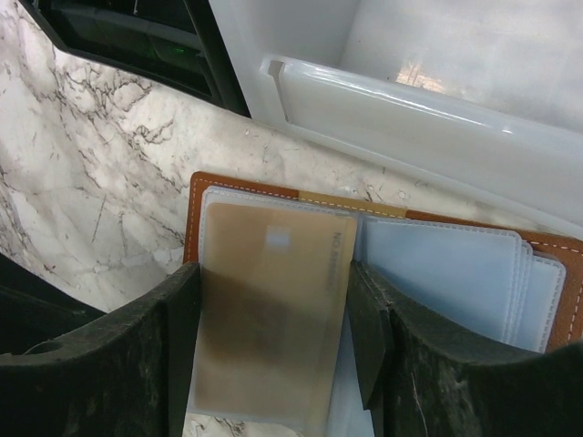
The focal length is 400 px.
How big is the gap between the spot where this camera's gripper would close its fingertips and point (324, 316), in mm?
25

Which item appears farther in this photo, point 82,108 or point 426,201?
point 82,108

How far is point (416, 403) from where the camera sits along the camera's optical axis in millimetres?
69

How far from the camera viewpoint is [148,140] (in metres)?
0.208

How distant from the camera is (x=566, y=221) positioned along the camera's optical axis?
9.3cm

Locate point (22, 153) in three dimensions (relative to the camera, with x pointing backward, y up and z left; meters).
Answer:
(-0.272, 0.045, 0.186)

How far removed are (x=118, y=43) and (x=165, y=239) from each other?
3.76 inches

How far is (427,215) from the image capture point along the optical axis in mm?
139

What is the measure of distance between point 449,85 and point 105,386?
0.421ft

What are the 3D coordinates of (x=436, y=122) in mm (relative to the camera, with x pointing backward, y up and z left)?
(-95, 23, -35)

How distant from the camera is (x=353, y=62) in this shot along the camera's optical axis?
14.6 centimetres

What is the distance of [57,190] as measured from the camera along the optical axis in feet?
0.833

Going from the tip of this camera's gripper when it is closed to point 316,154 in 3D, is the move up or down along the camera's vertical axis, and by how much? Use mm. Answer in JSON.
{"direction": "up", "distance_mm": 45}

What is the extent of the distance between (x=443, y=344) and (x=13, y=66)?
320 mm

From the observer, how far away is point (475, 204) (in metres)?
0.131

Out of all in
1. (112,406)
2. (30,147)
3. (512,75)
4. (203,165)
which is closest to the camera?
(112,406)

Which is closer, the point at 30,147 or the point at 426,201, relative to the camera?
the point at 426,201

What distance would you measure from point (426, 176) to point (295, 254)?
55mm

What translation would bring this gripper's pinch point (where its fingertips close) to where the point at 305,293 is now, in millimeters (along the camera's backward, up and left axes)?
(5, -8, -10)

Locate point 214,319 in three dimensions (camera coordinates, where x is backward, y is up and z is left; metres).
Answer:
(-0.147, -0.038, 0.029)

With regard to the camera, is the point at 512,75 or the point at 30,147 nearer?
the point at 512,75

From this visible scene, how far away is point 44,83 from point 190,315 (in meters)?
0.216

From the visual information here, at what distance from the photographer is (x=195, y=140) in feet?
0.627

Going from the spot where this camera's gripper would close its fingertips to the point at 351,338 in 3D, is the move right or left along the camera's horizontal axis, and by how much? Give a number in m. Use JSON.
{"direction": "right", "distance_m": 0.028}

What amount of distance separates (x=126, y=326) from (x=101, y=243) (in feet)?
0.555

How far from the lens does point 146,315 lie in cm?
9.1

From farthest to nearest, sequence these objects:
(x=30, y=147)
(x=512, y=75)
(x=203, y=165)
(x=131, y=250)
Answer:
(x=30, y=147) → (x=131, y=250) → (x=203, y=165) → (x=512, y=75)
